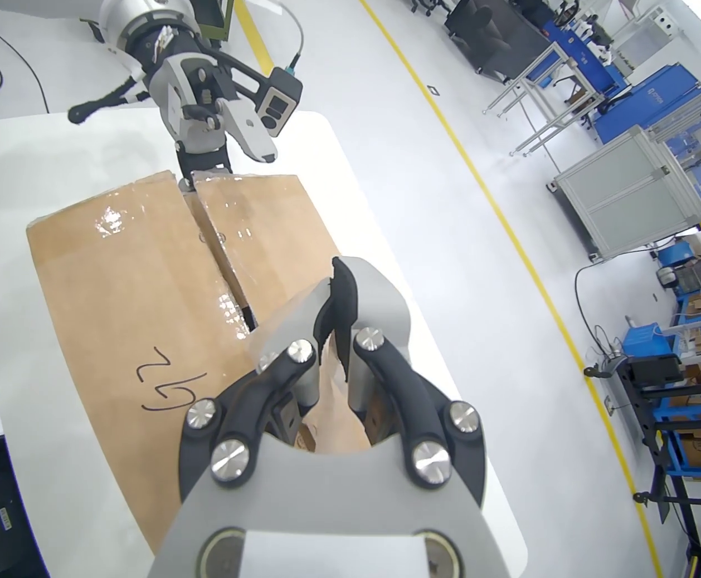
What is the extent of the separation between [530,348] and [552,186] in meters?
2.10

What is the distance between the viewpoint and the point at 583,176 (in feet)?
8.12

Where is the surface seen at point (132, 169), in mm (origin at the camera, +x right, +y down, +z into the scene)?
(-327, -178, 359)

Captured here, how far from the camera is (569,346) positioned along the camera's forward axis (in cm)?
191.1

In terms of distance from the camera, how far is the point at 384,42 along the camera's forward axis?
2239mm

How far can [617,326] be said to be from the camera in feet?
7.92

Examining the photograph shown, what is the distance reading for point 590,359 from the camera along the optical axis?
200.0cm

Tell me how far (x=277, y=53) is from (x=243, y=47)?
0.697 ft

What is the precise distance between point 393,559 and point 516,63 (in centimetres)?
461.6

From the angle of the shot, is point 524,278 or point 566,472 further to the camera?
point 524,278

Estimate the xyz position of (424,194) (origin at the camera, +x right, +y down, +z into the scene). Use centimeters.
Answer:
(47.1, -62.3, 171.6)

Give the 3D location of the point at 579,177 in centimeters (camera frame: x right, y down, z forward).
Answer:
(226.9, -109.4, 249.6)

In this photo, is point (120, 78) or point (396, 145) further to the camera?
point (396, 145)

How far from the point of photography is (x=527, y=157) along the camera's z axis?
9.112ft

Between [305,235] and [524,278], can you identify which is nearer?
[305,235]

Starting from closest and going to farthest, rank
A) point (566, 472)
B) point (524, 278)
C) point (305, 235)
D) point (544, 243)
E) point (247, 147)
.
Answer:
point (247, 147), point (305, 235), point (566, 472), point (524, 278), point (544, 243)

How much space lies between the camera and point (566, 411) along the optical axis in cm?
166.4

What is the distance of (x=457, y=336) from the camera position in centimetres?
144.9

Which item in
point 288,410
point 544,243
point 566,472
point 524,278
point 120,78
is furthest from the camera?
point 544,243

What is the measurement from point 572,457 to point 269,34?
3.26 meters

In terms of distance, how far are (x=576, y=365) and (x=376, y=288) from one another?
2.46 m

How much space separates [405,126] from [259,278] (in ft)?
6.87

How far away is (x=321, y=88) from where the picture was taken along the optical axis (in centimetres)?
160.1
